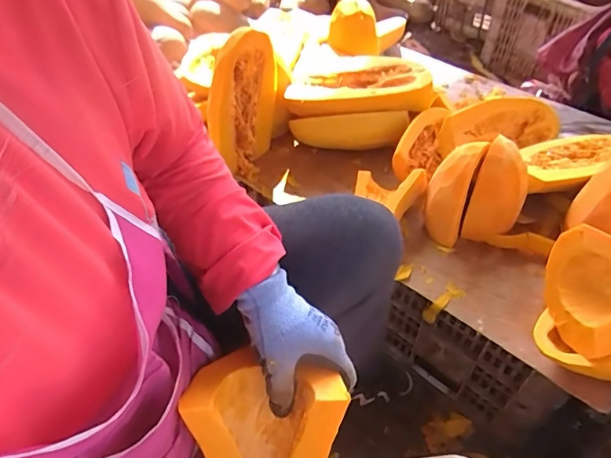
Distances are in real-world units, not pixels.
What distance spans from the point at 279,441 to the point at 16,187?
1.111 feet

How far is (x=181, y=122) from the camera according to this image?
36.5cm

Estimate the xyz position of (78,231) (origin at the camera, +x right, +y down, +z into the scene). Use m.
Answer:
(-0.132, 0.002, 0.259)

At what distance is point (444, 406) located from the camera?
2.622 feet

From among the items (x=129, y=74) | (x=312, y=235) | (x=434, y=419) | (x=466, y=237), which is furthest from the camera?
(x=434, y=419)

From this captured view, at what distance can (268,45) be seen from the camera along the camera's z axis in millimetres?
706

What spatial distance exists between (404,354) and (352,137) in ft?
1.379

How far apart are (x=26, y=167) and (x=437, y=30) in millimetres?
1716

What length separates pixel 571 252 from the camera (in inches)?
21.33

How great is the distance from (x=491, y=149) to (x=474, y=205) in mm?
89

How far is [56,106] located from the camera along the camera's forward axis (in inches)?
9.52

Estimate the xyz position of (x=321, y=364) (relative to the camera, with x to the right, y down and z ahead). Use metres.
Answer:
(0.015, 0.129, 0.425)

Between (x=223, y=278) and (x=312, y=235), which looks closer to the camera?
(x=223, y=278)

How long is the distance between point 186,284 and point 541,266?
51.6 cm

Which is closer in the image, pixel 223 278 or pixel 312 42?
pixel 223 278

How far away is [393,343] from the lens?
854mm

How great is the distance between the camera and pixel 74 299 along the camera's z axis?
259 mm

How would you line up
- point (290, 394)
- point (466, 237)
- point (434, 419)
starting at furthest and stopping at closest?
point (434, 419) → point (466, 237) → point (290, 394)

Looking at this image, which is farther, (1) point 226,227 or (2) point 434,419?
(2) point 434,419

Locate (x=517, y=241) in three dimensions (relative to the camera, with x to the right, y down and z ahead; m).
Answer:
(0.327, 0.019, 0.689)

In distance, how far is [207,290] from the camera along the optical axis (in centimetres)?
45.8

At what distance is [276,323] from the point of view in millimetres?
413

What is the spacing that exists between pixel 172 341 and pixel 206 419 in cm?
7.3
